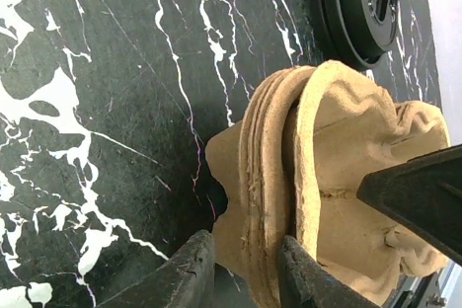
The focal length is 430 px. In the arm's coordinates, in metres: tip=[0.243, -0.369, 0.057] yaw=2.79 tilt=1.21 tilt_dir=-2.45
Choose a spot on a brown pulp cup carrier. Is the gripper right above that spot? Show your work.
Brown pulp cup carrier: pixel (324, 131)
Spot straight below the gripper: (244, 243)
Error right in the image ≈ 0.059 m
Error up in the image ≈ 0.049 m
Image right, in the arm's axes = (cos(yaw), sin(yaw)) = (cos(2.79), sin(2.79)) = (-0.939, 0.344)
Image up, in the arm's axes = (-sin(yaw), cos(yaw)) = (-0.344, -0.939)
Move = error right * image right + error up * image up = 0.059 * (-0.939, 0.344) + 0.049 * (-0.344, -0.939) = (-0.072, -0.026) m
New position = tip + move = (0.243, -0.369) + (-0.072, -0.026) = (0.171, -0.395) m
Distance to move = sqrt((-0.072)^2 + (-0.026)^2) = 0.077 m
Lined up (within 0.02 m)? 0.077 >= 0.02, so no
